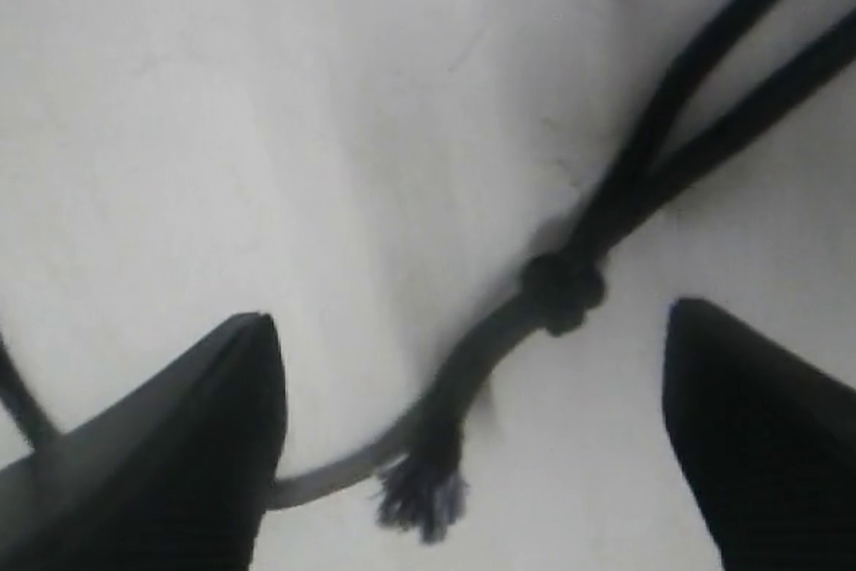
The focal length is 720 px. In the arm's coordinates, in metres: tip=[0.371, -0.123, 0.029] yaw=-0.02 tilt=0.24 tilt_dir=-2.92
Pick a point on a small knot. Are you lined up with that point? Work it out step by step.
Small knot: at (559, 293)
Going straight down, the gripper lands at: (526, 243)
Gap right in the image ≈ 0.008 m
Gap up in the image ≈ -0.009 m
Image right, in the arm's axes = (cos(yaw), sin(yaw)) = (cos(-0.02), sin(-0.02)) = (1.000, -0.020)
Image up, in the arm's axes = (-sin(yaw), cos(yaw)) = (0.020, 1.000)
Move = gap right × image right + gap up × image up = 0.008 × (1.000, -0.020) + (-0.009) × (0.020, 1.000) = (0.008, -0.009) m
Target = tip + move = (0.371, -0.123) + (0.008, -0.009) = (0.379, -0.132) m
Length of the move = √(0.008² + (-0.009)²) = 0.012 m
Lined up (within 0.02 m)? 0.012 < 0.02, so yes
